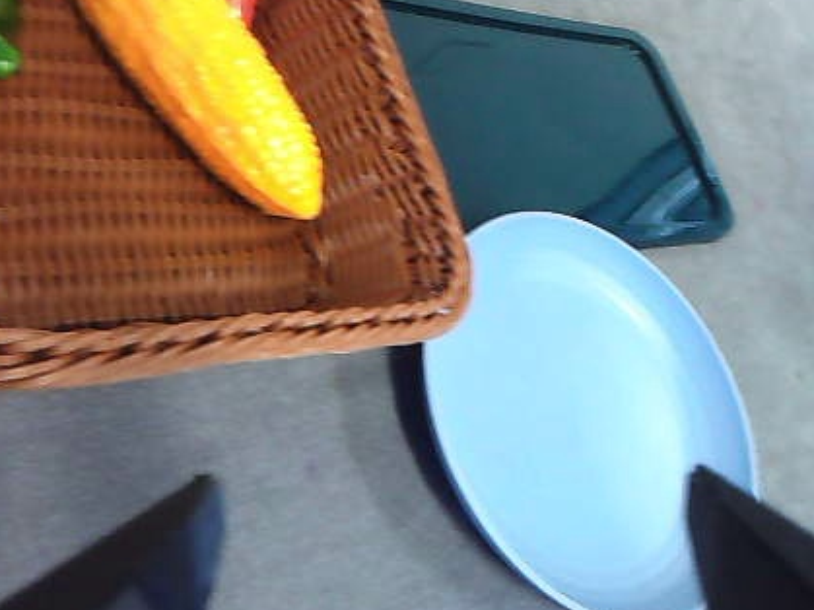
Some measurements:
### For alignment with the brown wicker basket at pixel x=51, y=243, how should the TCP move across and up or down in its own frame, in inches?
5.6 in left; 1.0 in down.

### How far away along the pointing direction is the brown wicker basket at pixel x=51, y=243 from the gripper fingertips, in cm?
18.8 cm.

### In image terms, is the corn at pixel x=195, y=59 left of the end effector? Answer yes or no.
Yes.

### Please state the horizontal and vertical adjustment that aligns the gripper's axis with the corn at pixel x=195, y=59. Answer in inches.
3.9 in left; 1.3 in up.

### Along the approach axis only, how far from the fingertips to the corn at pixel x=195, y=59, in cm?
23.0 cm.

